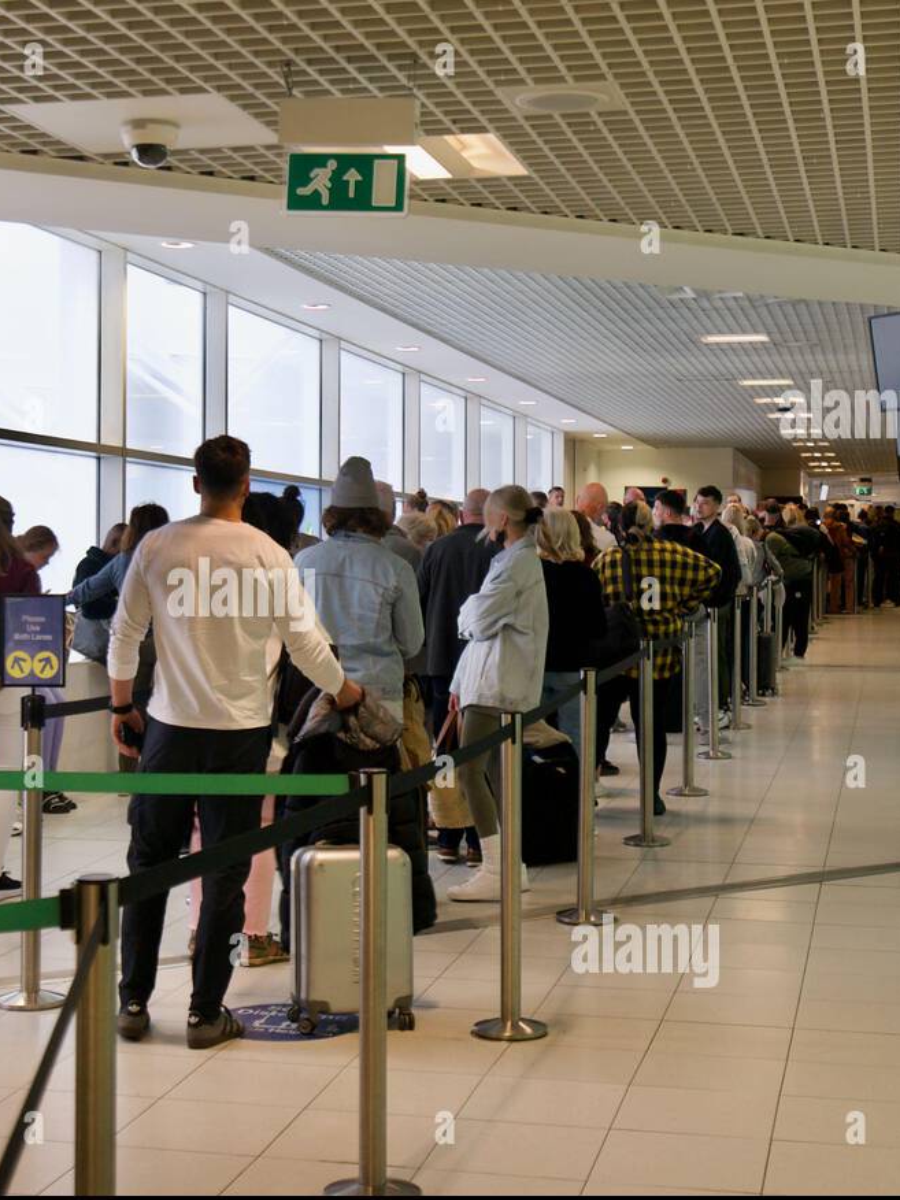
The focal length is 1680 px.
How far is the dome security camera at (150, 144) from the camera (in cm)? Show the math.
Edge pixels: (122, 134), (178, 134)
Real size ≈ 20.0 cm
Apparent size = 178 - 122 = 56 px
Depth = focal length × real size / apparent size = 1680 × 20.0 / 56 = 600.0 cm
